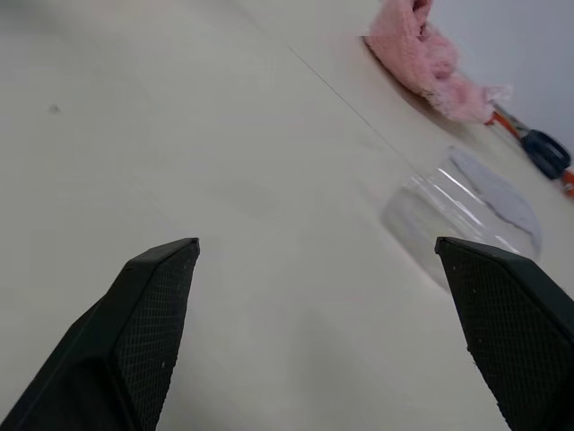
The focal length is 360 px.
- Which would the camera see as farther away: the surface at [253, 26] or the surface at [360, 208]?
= surface at [253, 26]
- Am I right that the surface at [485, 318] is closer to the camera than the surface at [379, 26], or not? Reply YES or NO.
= YES
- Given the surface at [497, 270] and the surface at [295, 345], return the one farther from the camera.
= surface at [295, 345]
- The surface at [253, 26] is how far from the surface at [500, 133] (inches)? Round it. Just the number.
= 17
